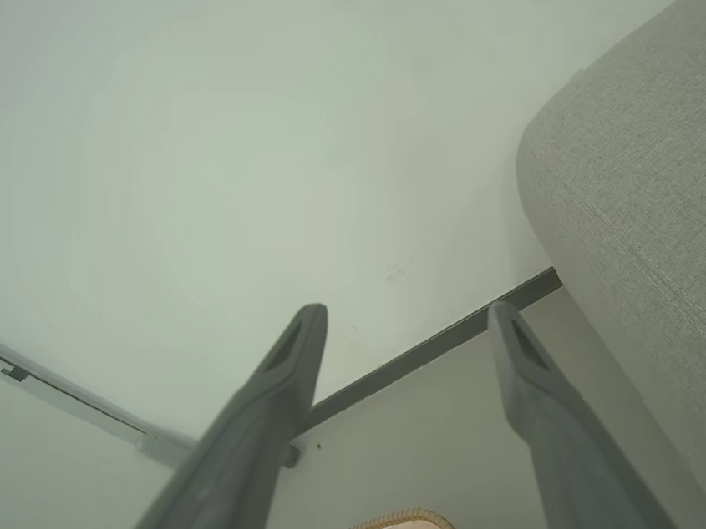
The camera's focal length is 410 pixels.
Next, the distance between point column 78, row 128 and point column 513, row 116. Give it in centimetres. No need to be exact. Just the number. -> 57
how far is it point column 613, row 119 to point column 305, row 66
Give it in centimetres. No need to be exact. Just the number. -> 37
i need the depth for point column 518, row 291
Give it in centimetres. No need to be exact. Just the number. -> 70
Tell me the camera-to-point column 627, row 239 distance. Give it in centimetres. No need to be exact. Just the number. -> 26
